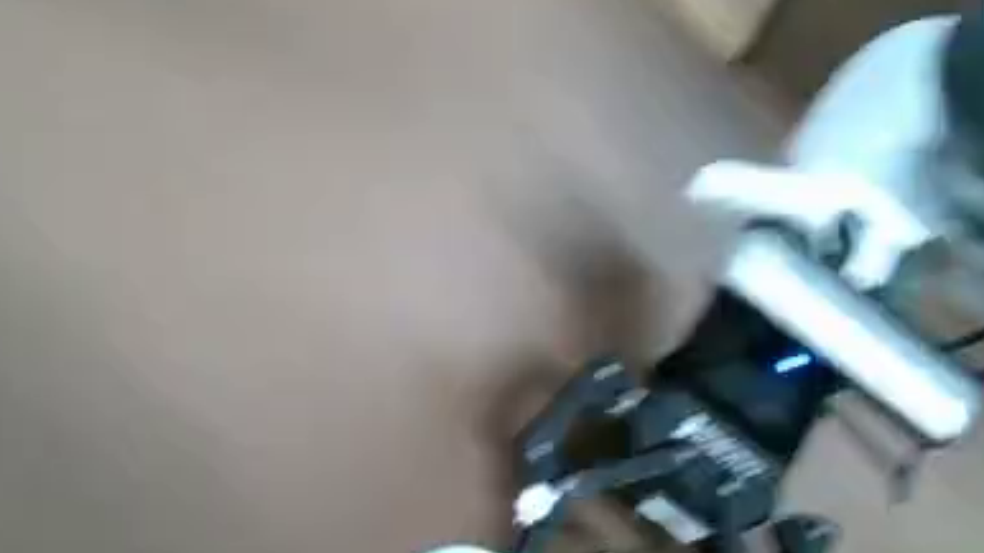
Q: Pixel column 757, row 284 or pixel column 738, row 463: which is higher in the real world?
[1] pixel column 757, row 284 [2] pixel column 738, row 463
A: [1] pixel column 757, row 284
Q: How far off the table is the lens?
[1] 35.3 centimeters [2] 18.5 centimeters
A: [1] 35.3 centimeters
